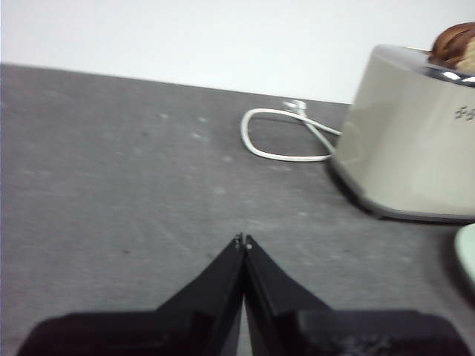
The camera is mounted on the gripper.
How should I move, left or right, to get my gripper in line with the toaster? Right.
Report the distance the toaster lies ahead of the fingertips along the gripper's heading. 24.5 centimeters.
